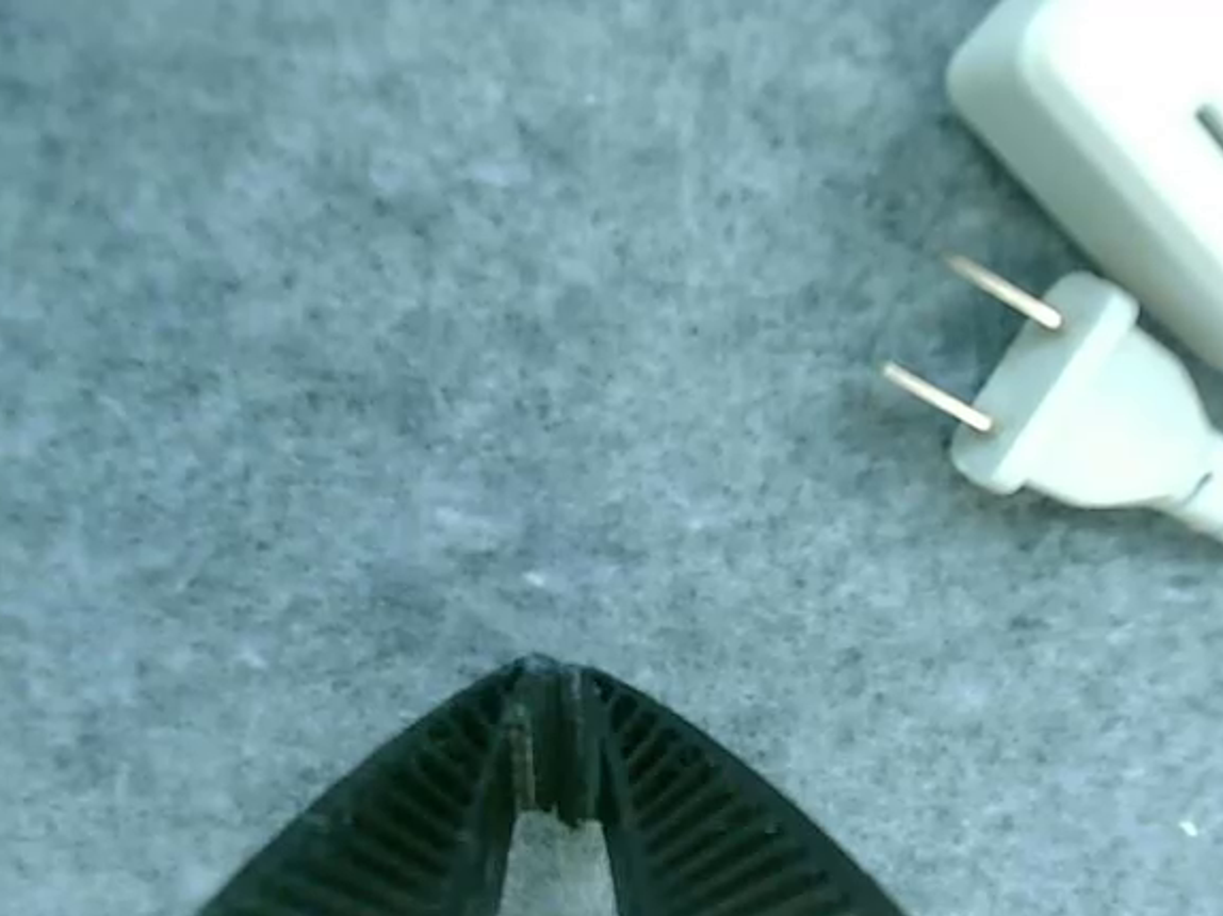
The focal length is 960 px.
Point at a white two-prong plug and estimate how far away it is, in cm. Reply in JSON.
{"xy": [1087, 416], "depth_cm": 10.1}
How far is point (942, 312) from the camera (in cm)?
11.0
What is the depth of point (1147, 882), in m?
0.130
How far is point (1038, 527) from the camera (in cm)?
11.7
